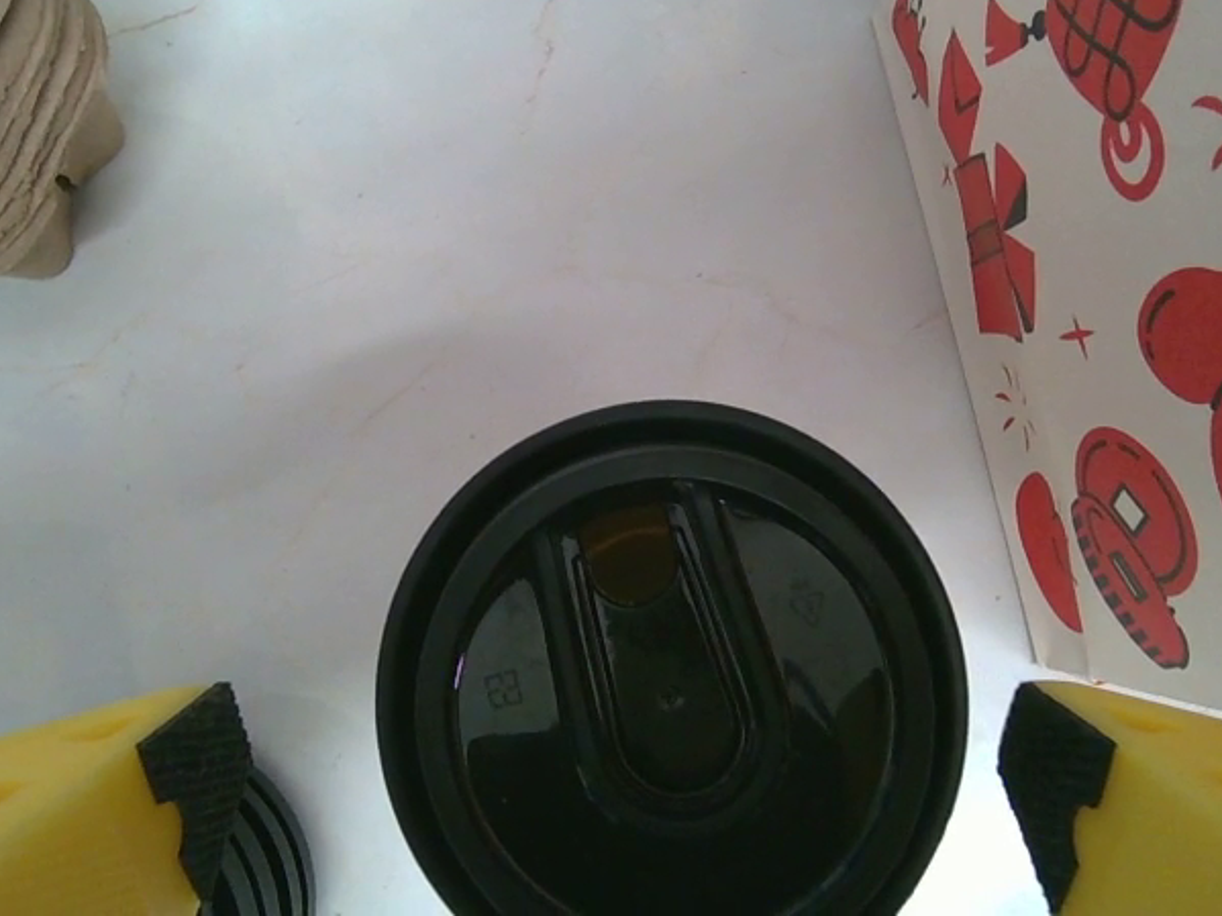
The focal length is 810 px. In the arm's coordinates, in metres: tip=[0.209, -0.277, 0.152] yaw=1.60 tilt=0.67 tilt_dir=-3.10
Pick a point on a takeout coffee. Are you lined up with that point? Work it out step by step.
Takeout coffee: at (670, 674)
Going straight down, the gripper lands at: (620, 704)
Error right in the image ≈ 0.007 m
Error up in the image ≈ 0.004 m
Image right, in the arm's axes = (cos(yaw), sin(yaw)) = (cos(1.60), sin(1.60)) = (-0.029, 1.000)
Image up, in the arm's axes = (-sin(yaw), cos(yaw)) = (-1.000, -0.029)
Move = error right × image right + error up × image up = 0.007 × (-0.029, 1.000) + 0.004 × (-1.000, -0.029) = (-0.004, 0.007) m
New position = tip + move = (0.209, -0.277) + (-0.004, 0.007) = (0.205, -0.270) m
Distance to move = √((-0.004)² + 0.007²) = 0.008 m
Lined up (within 0.02 m)? 0.008 < 0.02, so yes
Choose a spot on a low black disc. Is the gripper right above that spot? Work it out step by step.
Low black disc: at (268, 866)
Going straight down, the gripper lands at: (620, 704)
Error right in the image ≈ -0.085 m
Error up in the image ≈ -0.047 m
Image right, in the arm's axes = (cos(yaw), sin(yaw)) = (cos(1.60), sin(1.60)) = (-0.029, 1.000)
Image up, in the arm's axes = (-sin(yaw), cos(yaw)) = (-1.000, -0.029)
Move = error right × image right + error up × image up = -0.085 × (-0.029, 1.000) + (-0.047) × (-1.000, -0.029) = (0.049, -0.084) m
New position = tip + move = (0.209, -0.277) + (0.049, -0.084) = (0.258, -0.361) m
Distance to move = √(0.049² + (-0.084)²) = 0.097 m
Lined up (within 0.02 m)? 0.097 ≥ 0.02, so no
